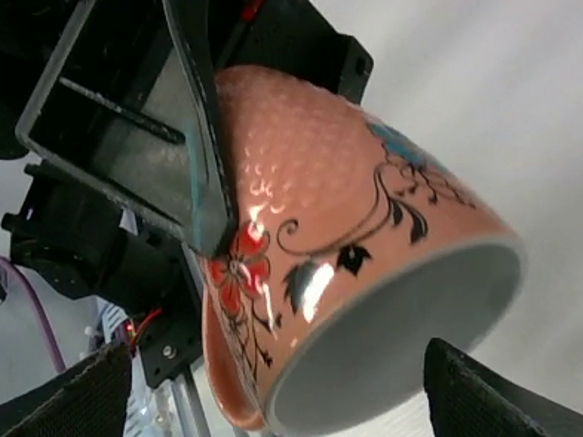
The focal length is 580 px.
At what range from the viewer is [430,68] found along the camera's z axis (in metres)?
0.46

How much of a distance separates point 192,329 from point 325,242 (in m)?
0.35

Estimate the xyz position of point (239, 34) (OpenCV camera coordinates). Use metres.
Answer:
(-0.020, -0.070, 0.229)

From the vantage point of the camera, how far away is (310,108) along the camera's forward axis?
0.518 feet

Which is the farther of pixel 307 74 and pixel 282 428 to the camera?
pixel 307 74

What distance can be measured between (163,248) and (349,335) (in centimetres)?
41.8

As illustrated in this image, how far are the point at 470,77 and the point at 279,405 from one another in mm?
348

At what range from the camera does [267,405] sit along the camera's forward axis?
13.7 centimetres

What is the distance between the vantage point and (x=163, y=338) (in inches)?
18.84

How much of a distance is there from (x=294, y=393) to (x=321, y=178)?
0.06m

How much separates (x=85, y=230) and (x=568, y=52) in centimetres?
35.7

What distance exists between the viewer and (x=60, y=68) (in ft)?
0.58

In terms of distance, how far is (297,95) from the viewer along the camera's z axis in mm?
165

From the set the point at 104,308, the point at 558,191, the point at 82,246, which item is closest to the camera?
the point at 558,191

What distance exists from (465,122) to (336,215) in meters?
0.31

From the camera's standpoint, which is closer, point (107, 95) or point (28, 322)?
point (107, 95)

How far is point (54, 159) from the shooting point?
172 mm

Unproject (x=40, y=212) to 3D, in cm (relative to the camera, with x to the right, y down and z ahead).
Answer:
(-18.4, -0.4, 42.4)

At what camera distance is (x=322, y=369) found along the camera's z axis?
0.489ft

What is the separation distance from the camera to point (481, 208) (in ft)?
0.45

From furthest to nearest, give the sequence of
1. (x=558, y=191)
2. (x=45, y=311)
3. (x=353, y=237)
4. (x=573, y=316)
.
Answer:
1. (x=45, y=311)
2. (x=558, y=191)
3. (x=573, y=316)
4. (x=353, y=237)

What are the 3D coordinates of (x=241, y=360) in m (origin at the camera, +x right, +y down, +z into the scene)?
(-0.013, 0.036, 0.145)

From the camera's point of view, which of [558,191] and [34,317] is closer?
[558,191]
